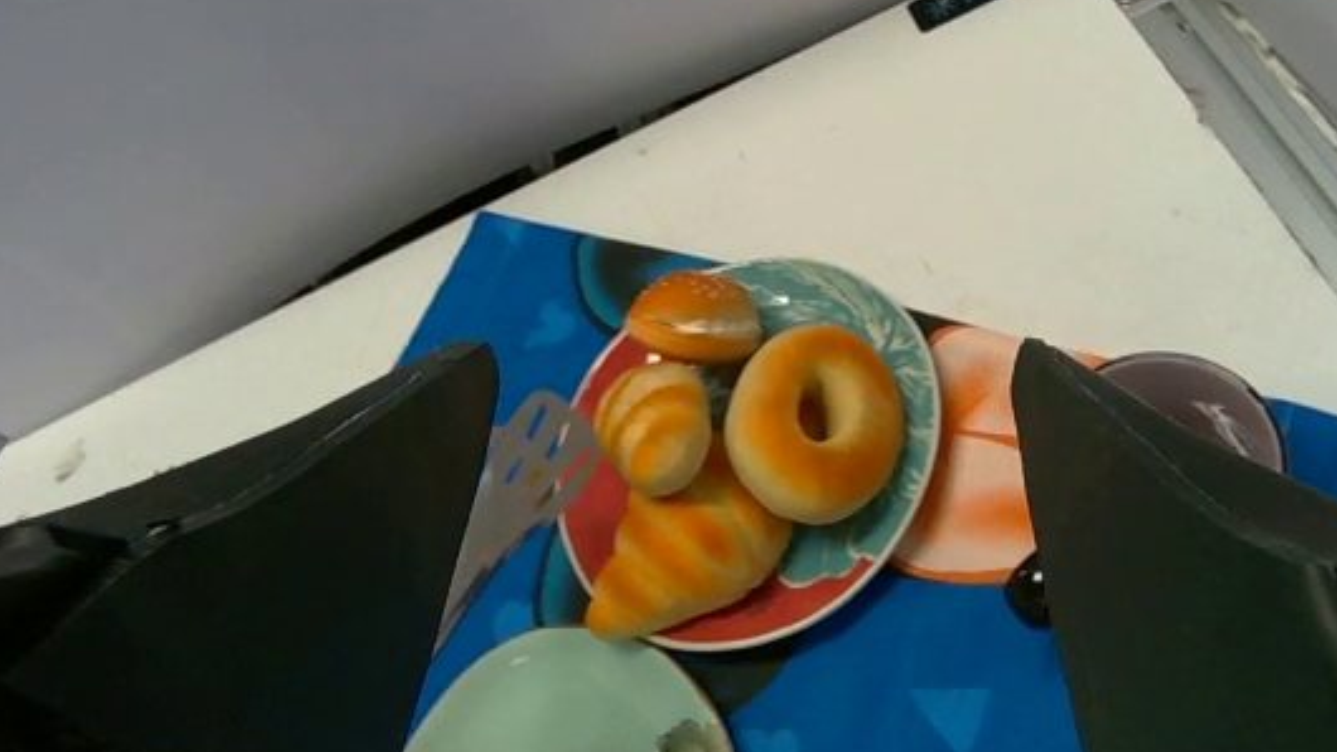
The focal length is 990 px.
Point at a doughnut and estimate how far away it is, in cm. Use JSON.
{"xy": [811, 473], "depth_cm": 43.7}
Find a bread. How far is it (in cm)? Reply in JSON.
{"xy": [694, 548], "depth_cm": 44.8}
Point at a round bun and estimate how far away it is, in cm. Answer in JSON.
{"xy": [694, 319], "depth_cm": 49.9}
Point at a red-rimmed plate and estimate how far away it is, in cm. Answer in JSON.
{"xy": [828, 561], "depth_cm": 46.7}
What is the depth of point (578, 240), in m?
0.663
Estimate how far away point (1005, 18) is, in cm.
63.8
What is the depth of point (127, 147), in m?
0.649
